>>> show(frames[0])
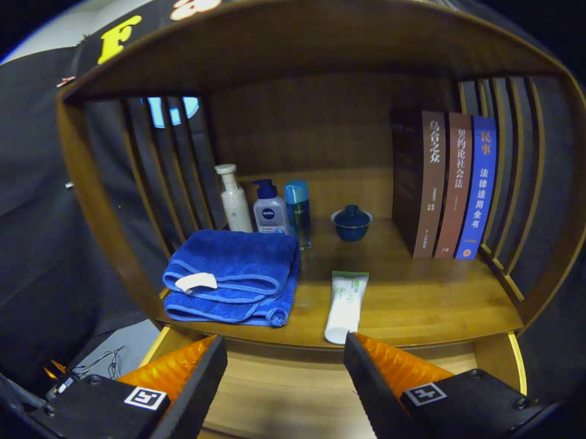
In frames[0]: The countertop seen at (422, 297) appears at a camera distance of 0.29 meters.
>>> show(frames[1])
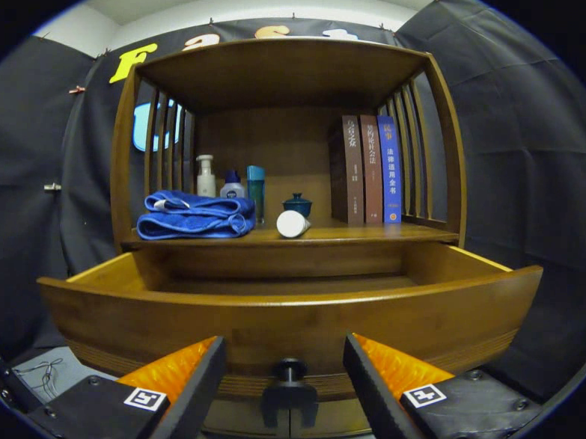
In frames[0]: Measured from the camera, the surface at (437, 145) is 0.28 meters away.
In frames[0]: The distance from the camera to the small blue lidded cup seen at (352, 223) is 0.42 meters.
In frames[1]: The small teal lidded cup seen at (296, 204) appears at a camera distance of 0.54 meters.
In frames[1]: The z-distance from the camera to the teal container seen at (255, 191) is 0.52 meters.
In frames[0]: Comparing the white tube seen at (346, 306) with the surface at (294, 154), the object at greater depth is the surface at (294, 154).
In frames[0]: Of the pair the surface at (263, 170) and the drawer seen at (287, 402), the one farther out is the surface at (263, 170).
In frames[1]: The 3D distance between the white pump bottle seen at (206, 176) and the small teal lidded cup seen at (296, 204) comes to 0.22 meters.
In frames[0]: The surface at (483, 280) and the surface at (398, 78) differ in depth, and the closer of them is the surface at (483, 280).
